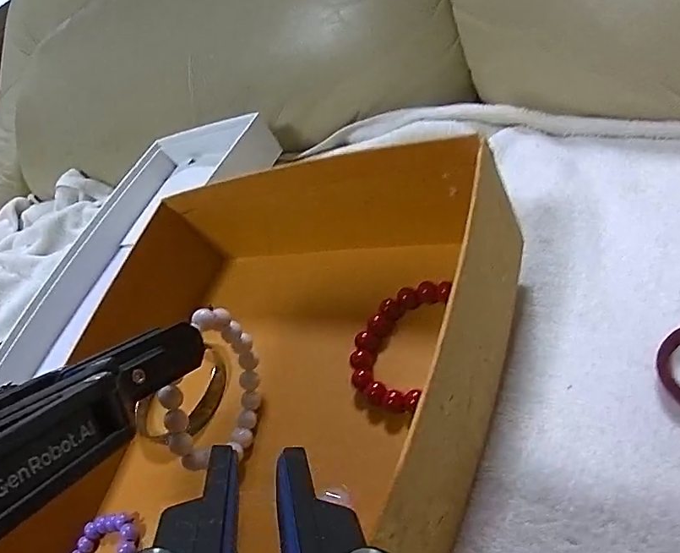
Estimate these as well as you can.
1. Looking at this photo, is the spot at (x=582, y=8) or the spot at (x=23, y=155) farther from where the picture was taken?
spot at (x=23, y=155)
2. I need the depth offset of the spot at (x=86, y=196) relative to the spot at (x=394, y=489), please. Report lengths in m. A rough figure will do. Digits only.
0.44
3. What distance separates the spot at (x=19, y=440) from the spot at (x=275, y=271) (m)? A rough figure will do. Digits only.
0.22
4. what depth is the spot at (x=19, y=440) at
Report lengths in m. A rough figure will do. Digits only.
0.09
5. the spot at (x=275, y=271) further than 0.13 metres from cam
yes
6. Camera distance of the spot at (x=95, y=508) (m)? A rough figure will do. Digits only.
0.24
7. Judging from the image, how far is the spot at (x=582, y=8) from the spot at (x=23, y=155) (m)? A rough figure will do. Digits only.
0.80
